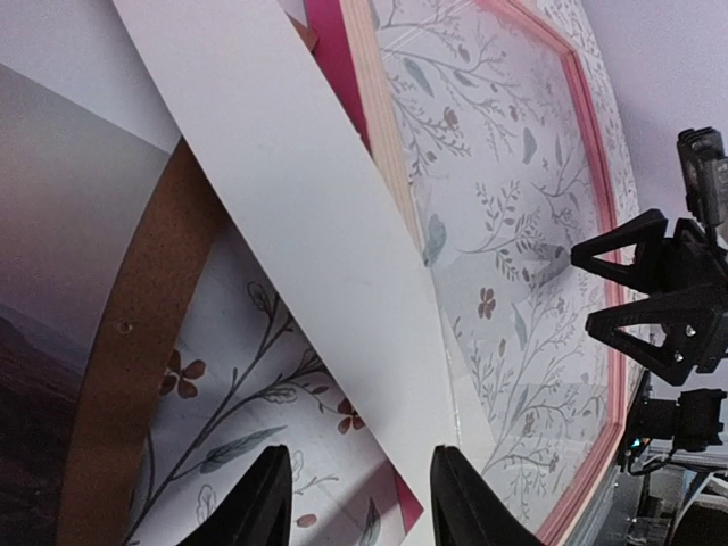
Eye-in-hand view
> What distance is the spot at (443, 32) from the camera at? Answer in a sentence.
It's 18.3 cm away.
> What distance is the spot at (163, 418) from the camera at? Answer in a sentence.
It's 8.9 cm away.
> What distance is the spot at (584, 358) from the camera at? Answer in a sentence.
It's 28.7 cm away.
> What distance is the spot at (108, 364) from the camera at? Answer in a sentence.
It's 7.8 cm away.
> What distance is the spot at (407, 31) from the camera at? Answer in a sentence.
It's 16.2 cm away.
